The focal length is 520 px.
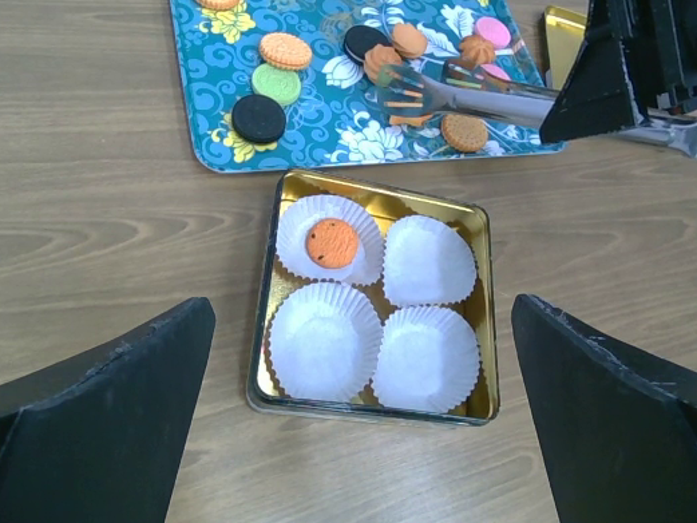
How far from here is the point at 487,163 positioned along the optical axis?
1.676 feet

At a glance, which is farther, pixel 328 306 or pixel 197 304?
pixel 328 306

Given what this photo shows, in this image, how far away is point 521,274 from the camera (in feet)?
1.544

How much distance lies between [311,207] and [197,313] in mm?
280

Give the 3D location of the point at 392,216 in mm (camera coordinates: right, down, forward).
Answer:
(37, -38, 438)

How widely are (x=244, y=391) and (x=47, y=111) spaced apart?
263 mm

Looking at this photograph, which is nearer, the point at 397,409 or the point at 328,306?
the point at 397,409

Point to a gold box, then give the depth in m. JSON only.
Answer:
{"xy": [260, 364], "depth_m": 0.357}

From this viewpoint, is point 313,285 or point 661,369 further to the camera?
point 313,285

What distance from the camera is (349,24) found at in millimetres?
527

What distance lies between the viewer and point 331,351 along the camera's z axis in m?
0.388

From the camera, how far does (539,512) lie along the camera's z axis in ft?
1.284

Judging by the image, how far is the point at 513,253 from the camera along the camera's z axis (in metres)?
0.478

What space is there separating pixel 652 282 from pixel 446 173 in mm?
238

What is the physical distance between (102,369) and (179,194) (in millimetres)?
334

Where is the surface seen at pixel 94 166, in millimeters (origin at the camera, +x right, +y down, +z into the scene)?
(-192, -72, 399)

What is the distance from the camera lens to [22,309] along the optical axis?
34.8 cm

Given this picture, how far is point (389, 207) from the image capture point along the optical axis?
0.431m
